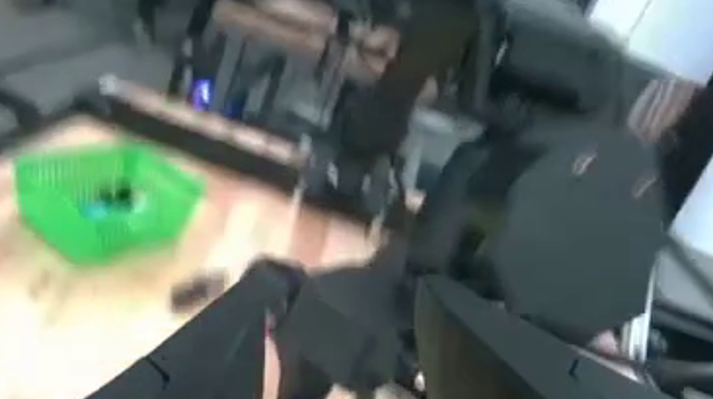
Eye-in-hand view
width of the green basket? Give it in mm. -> approximately 167 millimeters
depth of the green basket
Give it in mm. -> approximately 522 millimeters
